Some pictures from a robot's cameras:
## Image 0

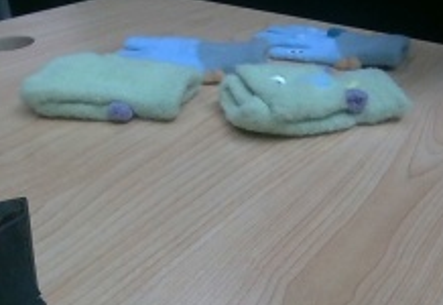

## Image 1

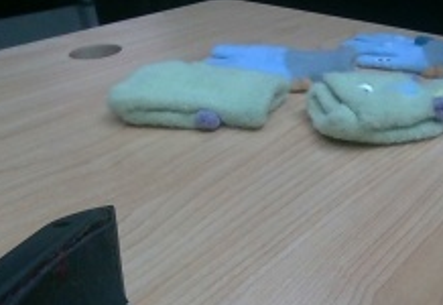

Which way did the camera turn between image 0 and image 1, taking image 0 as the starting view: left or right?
Left.

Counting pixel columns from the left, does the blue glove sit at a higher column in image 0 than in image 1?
No.

